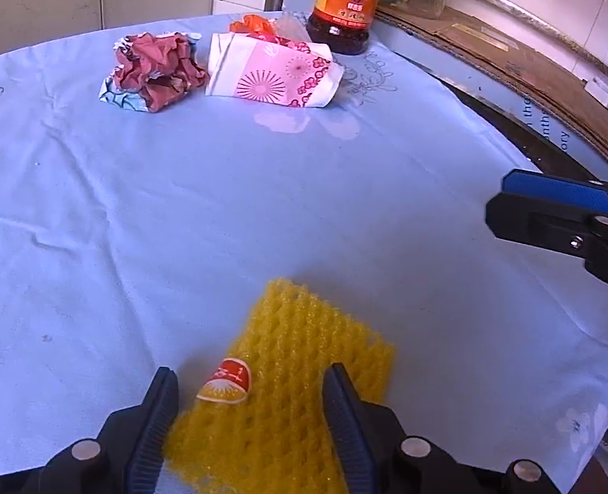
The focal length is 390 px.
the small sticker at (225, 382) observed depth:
4.2 inches
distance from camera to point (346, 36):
13.6 inches
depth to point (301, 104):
10.5 inches
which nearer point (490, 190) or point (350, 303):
point (350, 303)
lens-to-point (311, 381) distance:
4.6 inches
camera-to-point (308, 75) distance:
9.8 inches
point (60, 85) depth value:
9.0 inches
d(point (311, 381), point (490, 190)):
8.1 inches
